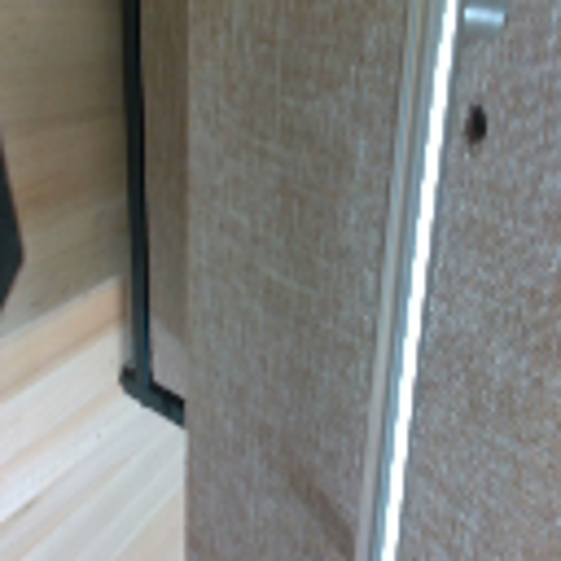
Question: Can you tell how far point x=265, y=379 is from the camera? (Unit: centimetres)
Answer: 20 centimetres

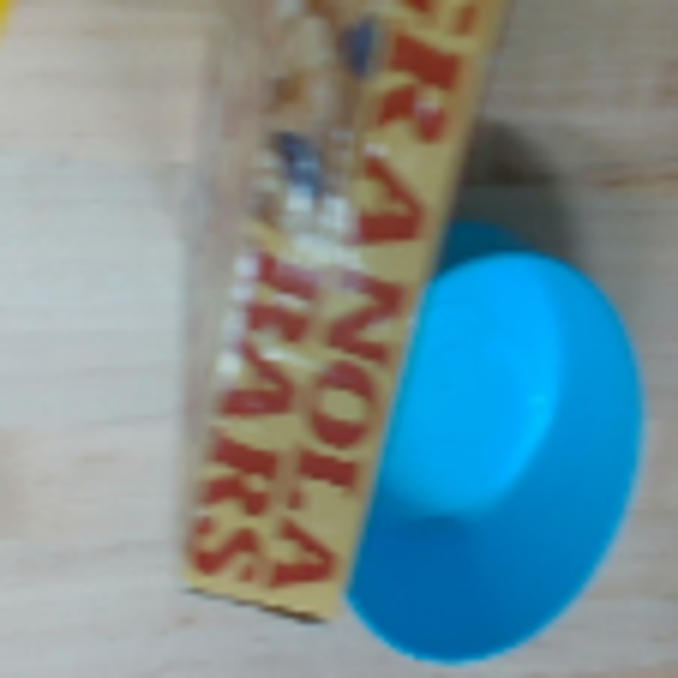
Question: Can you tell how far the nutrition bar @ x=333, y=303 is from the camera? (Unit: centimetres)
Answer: 13 centimetres

